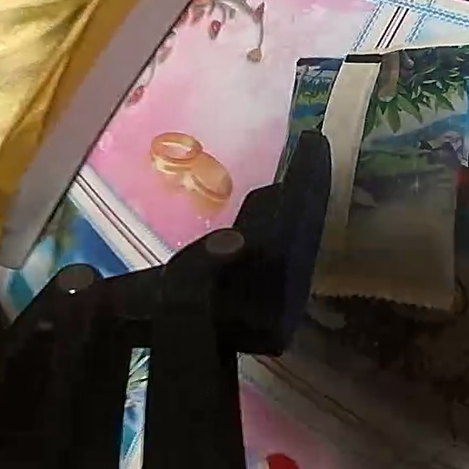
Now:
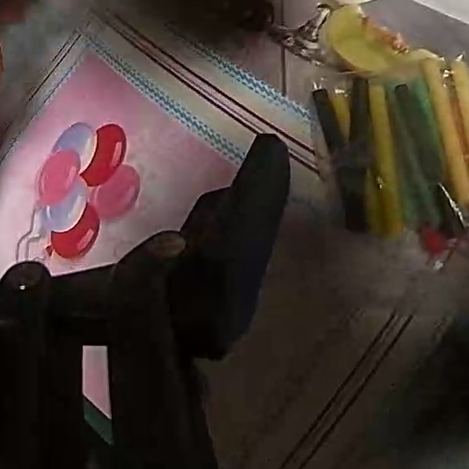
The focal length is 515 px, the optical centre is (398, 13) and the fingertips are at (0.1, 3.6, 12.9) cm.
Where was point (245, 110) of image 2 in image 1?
[416, 450]
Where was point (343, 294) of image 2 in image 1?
out of view
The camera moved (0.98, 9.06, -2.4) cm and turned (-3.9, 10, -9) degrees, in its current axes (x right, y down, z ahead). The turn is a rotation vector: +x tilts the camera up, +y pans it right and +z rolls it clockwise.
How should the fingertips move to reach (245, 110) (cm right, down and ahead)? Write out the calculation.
In image 1: (416, 450)
Lens distortion: too large to triangulate
Depth by eye ≈ 13.9 cm
Right of the camera ≈ -4.3 cm
Down from the camera ≈ 2.8 cm
From the fingertips = (right, down, depth) − fingertips = (-4.3, 2.8, 13.9) − (0.1, 3.6, 12.9) = (-4.4, -0.8, 1.0) cm
Between the fingers? maybe
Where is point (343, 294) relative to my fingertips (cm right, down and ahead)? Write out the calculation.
In image 1: out of view, so can't triangulate
Depth by eye ≈ 11.1 cm
Right of the camera ≈ -1.3 cm
Down from the camera ≈ 6.8 cm
From the fingertips = (right, down, depth) − fingertips = (-1.3, 6.8, 11.1) − (0.1, 3.6, 12.9) = (-1.4, 3.2, -1.8) cm
Between the fingers? no
